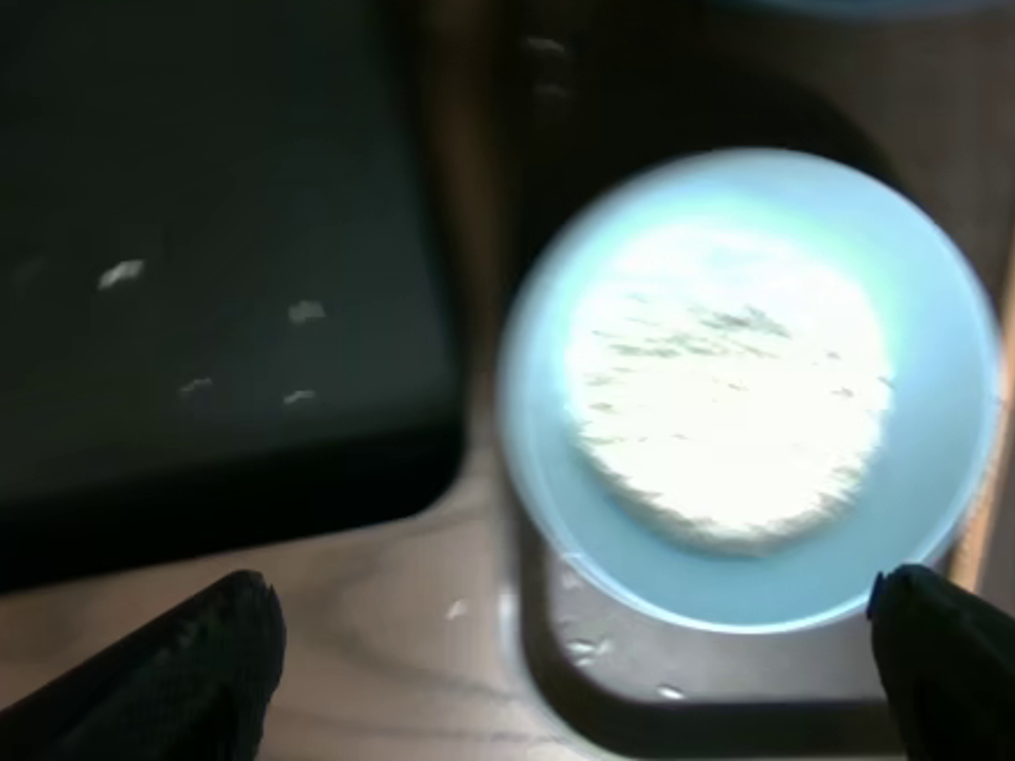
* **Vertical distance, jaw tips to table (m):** 0.140
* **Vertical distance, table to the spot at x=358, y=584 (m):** 0.000
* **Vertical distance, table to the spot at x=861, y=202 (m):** 0.042
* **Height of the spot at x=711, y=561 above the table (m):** 0.020
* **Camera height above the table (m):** 0.232
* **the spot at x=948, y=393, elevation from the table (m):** 0.033
